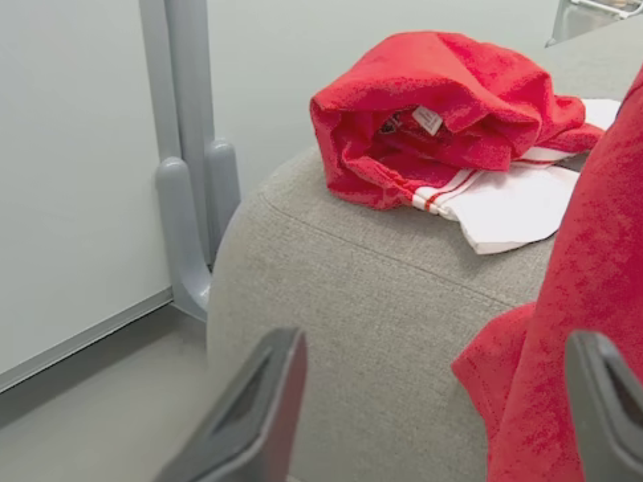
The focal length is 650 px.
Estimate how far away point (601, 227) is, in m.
0.221
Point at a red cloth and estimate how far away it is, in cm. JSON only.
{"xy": [477, 93], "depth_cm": 39.9}
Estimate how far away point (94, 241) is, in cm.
66.7
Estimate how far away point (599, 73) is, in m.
0.685
